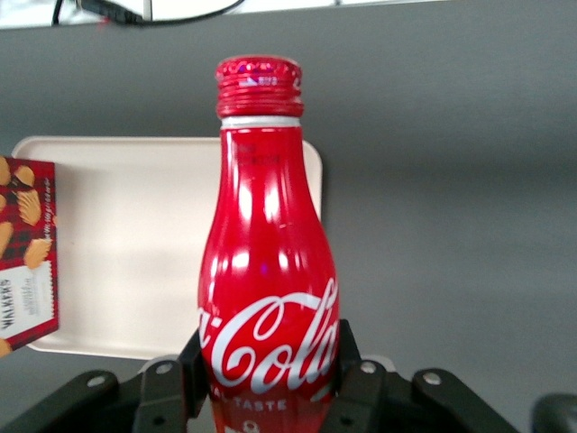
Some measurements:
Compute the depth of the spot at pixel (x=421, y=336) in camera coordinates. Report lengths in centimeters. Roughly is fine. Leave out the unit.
39
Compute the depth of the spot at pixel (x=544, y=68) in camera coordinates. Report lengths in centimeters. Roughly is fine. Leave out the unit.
37
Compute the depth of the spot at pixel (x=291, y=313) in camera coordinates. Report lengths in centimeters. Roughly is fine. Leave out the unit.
10
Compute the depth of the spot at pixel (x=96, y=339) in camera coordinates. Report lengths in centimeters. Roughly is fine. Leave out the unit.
43
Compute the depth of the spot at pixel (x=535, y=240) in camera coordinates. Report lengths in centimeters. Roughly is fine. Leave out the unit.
38
